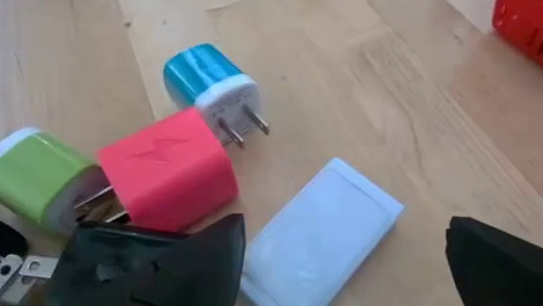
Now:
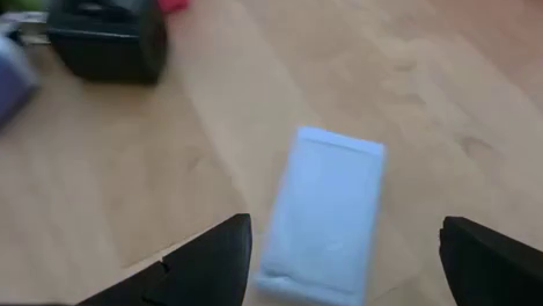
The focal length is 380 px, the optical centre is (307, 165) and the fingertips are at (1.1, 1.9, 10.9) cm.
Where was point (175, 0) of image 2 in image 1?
[222, 200]
